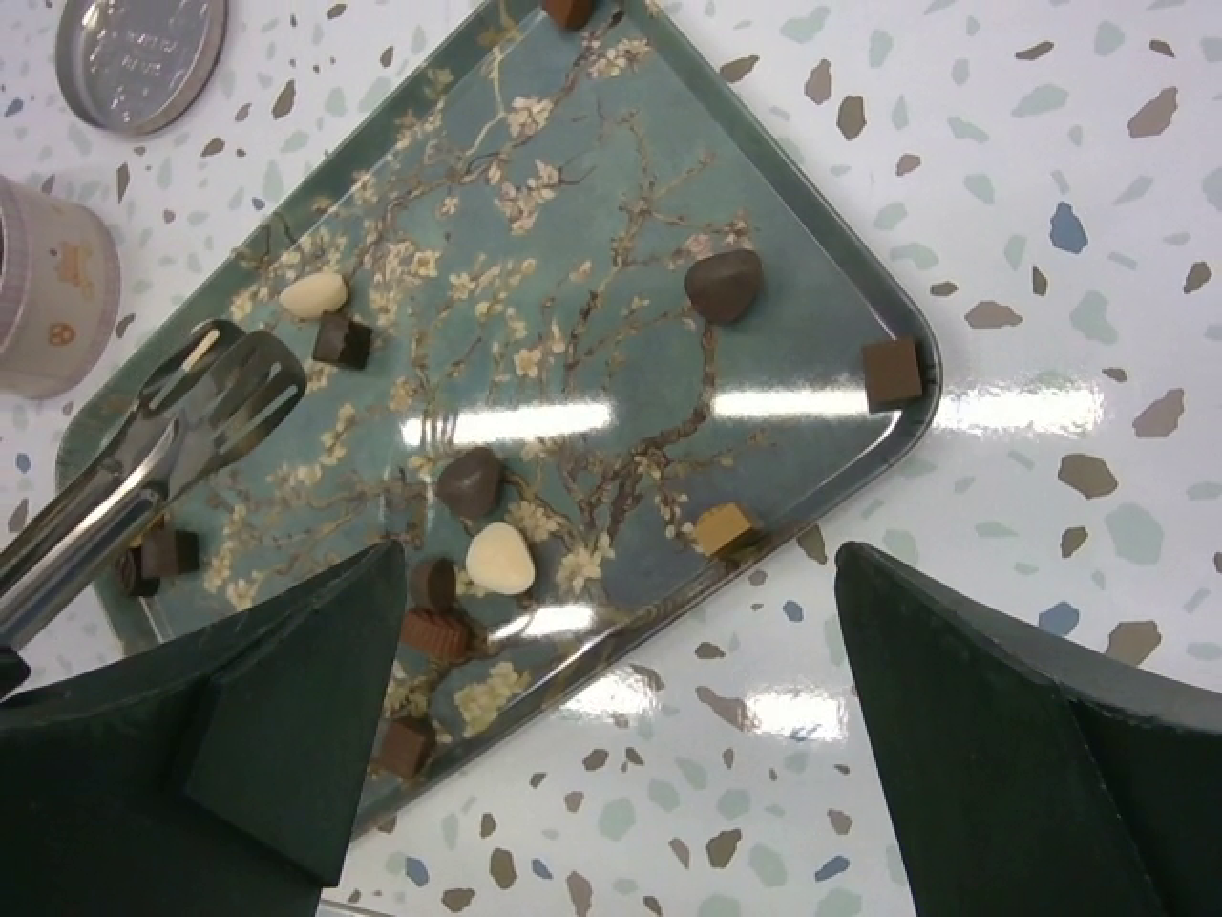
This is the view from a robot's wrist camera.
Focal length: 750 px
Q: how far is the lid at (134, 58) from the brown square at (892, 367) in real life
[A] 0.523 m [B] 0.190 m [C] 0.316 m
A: [A]
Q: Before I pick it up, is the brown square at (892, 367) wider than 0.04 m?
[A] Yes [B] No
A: [B]
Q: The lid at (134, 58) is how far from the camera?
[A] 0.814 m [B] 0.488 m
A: [B]
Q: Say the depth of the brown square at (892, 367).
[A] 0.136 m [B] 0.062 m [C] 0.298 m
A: [C]
